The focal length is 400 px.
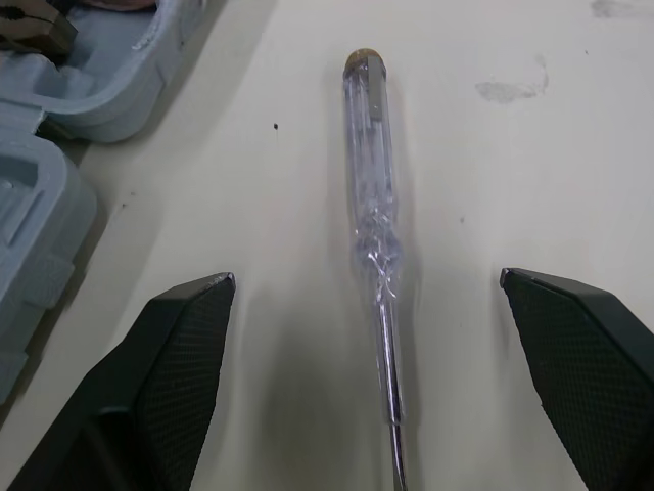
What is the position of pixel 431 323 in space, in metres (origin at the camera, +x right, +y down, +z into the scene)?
(0.027, 0.020, 0.104)

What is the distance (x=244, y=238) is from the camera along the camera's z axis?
0.116 m

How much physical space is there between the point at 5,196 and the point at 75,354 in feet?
0.163

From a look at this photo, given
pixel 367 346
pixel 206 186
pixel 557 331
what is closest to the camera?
pixel 557 331

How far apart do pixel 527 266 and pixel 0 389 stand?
0.457 feet

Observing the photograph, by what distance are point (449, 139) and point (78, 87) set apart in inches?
4.79

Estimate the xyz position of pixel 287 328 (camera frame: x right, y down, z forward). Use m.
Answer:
(-0.011, 0.022, 0.106)

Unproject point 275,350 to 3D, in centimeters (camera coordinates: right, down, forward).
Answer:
(-1.4, 2.7, 10.4)

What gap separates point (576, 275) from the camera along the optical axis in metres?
0.107

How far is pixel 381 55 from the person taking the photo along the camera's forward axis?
0.140 metres

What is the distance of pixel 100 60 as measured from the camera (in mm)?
133

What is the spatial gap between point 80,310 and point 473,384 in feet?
0.353

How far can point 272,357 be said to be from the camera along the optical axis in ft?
0.341

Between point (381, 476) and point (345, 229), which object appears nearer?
point (381, 476)

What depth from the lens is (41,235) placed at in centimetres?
10.0

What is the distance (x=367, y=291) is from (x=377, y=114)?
55mm

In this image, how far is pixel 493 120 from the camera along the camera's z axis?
12.7cm

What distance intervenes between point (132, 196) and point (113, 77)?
0.043m

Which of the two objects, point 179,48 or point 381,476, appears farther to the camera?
point 179,48

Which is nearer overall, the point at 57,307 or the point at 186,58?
the point at 57,307

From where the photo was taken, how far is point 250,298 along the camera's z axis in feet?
0.360

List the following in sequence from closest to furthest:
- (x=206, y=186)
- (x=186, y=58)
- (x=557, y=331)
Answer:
1. (x=557, y=331)
2. (x=206, y=186)
3. (x=186, y=58)

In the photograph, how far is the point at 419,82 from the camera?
13.4 centimetres
